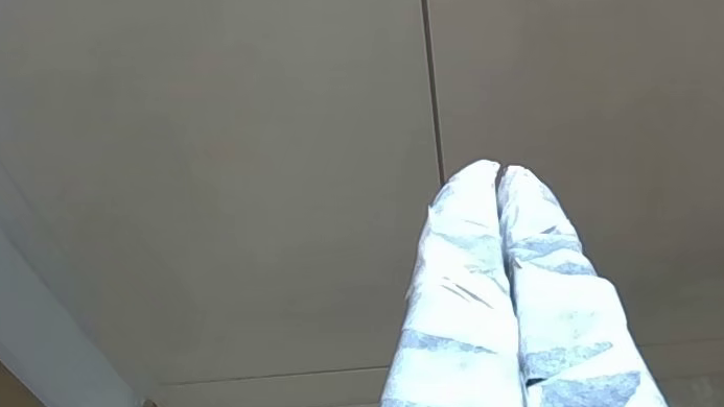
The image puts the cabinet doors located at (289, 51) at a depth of 600 millimeters.
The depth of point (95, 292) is 814 millimeters.
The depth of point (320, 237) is 759 millimeters.
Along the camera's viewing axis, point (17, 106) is 634 millimeters out.
